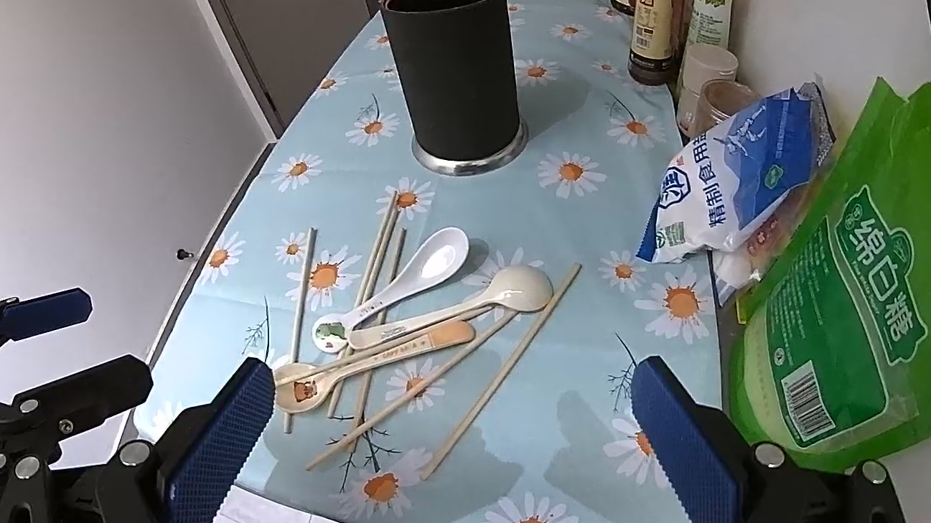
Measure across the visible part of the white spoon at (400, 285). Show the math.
Actual size ~ 14.2 cm
Edge pixels: (318, 347), (466, 237)
Apparent size = sqrt((466 - 318)**2 + (347 - 237)**2) = 184 px
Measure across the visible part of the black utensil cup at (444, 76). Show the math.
Actual size ~ 10.0 cm
Edge pixels: (401, 85), (513, 64)
Apparent size = sqrt((513 - 401)**2 + (85 - 64)**2) = 114 px
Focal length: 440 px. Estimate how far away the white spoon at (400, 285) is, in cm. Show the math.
Distance = focal length * actual size / apparent size = 440 * 14.2 / 184 = 34.0 cm
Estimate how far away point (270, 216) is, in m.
0.43
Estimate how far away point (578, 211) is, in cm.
36.7
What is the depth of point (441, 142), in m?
0.41
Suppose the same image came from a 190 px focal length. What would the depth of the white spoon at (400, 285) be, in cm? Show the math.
Distance = focal length * actual size / apparent size = 190 * 14.2 / 184 = 14.7 cm
